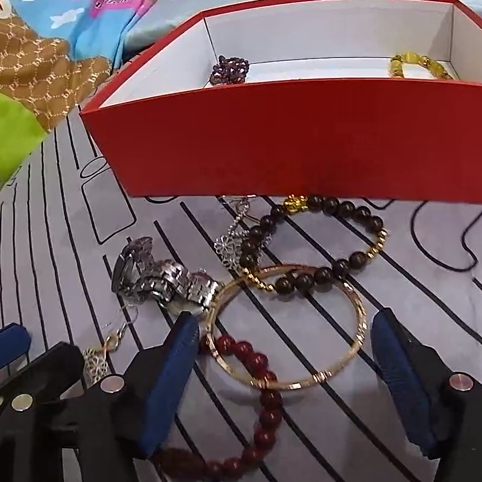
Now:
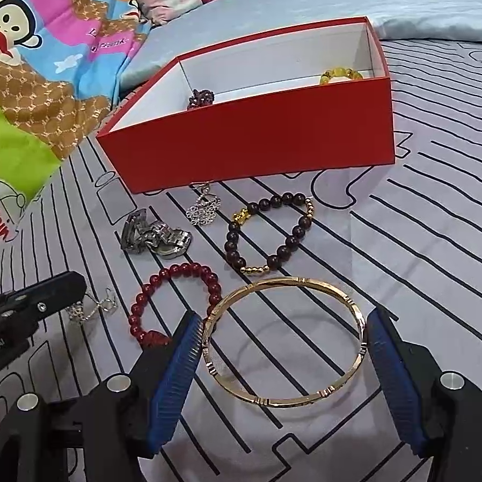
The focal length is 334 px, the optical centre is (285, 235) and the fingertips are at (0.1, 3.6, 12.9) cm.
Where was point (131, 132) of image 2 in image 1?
[131, 110]
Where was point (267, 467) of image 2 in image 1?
out of view
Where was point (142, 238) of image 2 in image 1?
[146, 284]
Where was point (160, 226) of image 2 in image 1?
[175, 270]
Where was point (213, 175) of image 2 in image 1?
[256, 187]
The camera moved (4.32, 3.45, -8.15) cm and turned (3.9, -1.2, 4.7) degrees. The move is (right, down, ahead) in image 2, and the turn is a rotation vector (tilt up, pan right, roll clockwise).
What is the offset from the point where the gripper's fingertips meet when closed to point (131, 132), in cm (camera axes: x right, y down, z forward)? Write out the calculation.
In image 1: (131, 110)
Lens distortion: too large to triangulate
Estimated depth: about 22.6 cm
Right of the camera: about -11.7 cm
Down from the camera: about -7.8 cm
Offset = (right, down, depth) - fingertips = (-11.7, -7.8, 22.6) - (0.1, 3.6, 12.9) = (-11.8, -11.4, 9.7) cm
Between the fingers? no
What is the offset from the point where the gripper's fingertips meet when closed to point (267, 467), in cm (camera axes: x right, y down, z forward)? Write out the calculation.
In image 1: out of view, so can't triangulate
Estimated depth: about 11.8 cm
Right of the camera: about -0.8 cm
Down from the camera: about 10.0 cm
Offset = (right, down, depth) - fingertips = (-0.8, 10.0, 11.8) - (0.1, 3.6, 12.9) = (-0.9, 6.4, -1.1) cm
Between the fingers? no
